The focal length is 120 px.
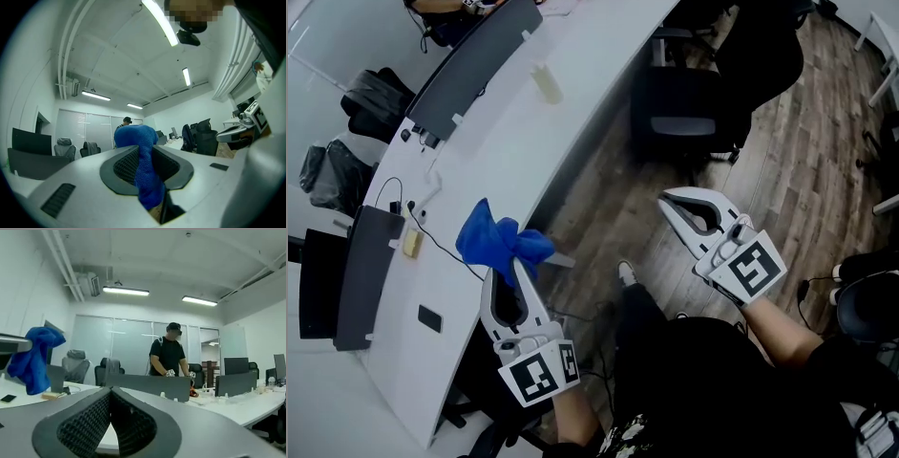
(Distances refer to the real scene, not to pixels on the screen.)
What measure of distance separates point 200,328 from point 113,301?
2.868 m

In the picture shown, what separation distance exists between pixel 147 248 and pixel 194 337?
2815 millimetres

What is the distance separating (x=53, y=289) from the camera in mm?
1991

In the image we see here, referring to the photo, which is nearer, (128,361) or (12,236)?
(12,236)

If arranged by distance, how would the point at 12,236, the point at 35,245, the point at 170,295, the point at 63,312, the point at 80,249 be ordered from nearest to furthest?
the point at 12,236 < the point at 35,245 < the point at 80,249 < the point at 63,312 < the point at 170,295

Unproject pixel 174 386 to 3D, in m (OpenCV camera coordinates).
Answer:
(0.289, 0.382, 1.142)

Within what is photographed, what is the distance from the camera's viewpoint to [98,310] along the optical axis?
322.8cm

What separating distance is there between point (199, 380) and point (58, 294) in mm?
3481

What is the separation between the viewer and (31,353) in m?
0.185

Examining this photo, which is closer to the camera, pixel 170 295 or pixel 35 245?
pixel 35 245

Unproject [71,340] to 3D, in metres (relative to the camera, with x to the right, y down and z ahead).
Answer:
(-1.898, -0.069, 2.957)

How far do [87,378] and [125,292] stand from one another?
206.7 centimetres

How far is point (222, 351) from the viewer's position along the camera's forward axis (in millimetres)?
4013

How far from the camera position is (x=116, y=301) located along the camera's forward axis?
338.0 centimetres

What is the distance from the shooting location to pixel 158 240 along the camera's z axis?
6.716 ft

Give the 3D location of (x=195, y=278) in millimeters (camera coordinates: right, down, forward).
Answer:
(1486, -1714, 3082)

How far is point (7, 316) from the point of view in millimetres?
909

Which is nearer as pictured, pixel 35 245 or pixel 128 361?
pixel 35 245

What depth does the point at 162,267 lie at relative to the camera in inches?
107.41

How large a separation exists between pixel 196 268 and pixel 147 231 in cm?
164.1

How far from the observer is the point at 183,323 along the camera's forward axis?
3800 millimetres

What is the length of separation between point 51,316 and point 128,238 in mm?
2326

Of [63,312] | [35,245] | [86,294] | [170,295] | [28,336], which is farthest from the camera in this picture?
[170,295]
